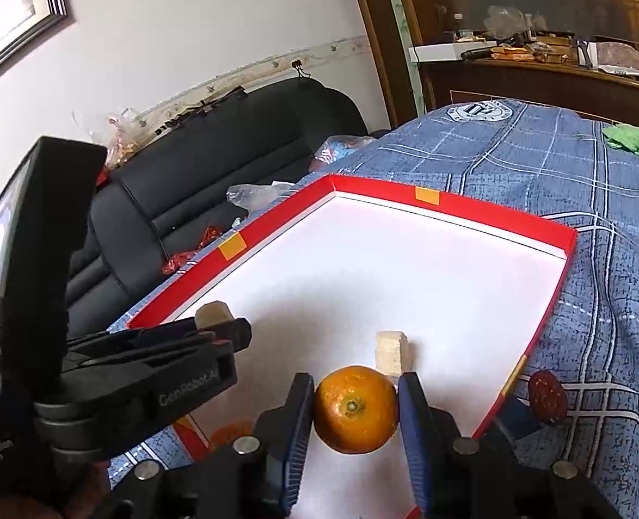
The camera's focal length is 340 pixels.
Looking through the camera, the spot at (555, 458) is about 3.9in away.
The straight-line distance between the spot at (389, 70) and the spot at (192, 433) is 53.3in.
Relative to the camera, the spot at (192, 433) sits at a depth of 6.1in.
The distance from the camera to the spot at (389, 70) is 45.6in.
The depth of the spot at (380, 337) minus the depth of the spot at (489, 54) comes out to -22.1in.
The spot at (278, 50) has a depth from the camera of 45.6in.
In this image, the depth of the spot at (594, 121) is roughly 15.1in.
